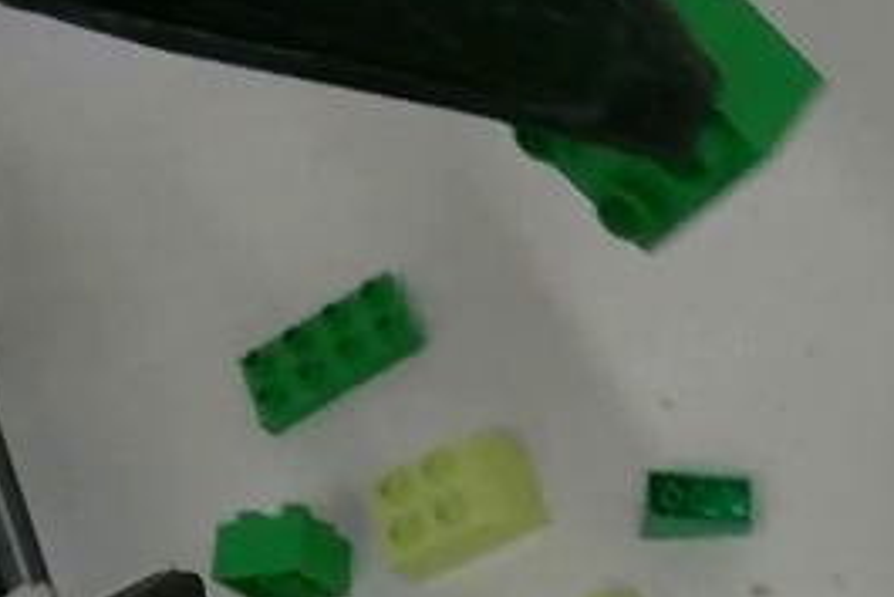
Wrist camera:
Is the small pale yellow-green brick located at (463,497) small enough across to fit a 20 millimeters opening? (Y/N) N
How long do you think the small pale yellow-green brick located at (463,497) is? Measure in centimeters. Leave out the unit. 5
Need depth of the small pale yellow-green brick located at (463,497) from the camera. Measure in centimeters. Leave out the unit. 41
